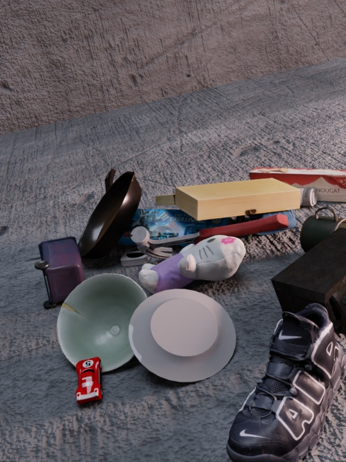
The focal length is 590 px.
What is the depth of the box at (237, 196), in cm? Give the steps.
Opposite edges: (155, 204), (300, 189)
True size ≈ 33.0 cm
Size in the image = √((300 - 155)² + (204 - 189)²) = 146 px
Distance from the camera = focal length × true size / size in the image = 590 × 33.0 / 146 = 133.4 cm
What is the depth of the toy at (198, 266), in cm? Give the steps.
Opposite edges: (140, 283), (245, 248)
True size ≈ 21.7 cm
Size in the image = √((245 - 140)² + (283 - 248)²) = 111 px
Distance from the camera = focal length × true size / size in the image = 590 × 21.7 / 111 = 115.3 cm
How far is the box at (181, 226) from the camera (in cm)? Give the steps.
Opposite edges: (119, 239), (230, 220)
True size ≈ 26.1 cm
Size in the image = √((230 - 119)² + (239 - 220)²) = 113 px
Distance from the camera = focal length × true size / size in the image = 590 × 26.1 / 113 = 136.3 cm
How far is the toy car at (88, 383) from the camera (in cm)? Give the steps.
Opposite edges: (87, 358), (89, 402)
True size ≈ 6.7 cm
Size in the image = √((89 - 87)² + (402 - 358)²) = 44 px
Distance from the camera = focal length × true size / size in the image = 590 × 6.7 / 44 = 89.8 cm
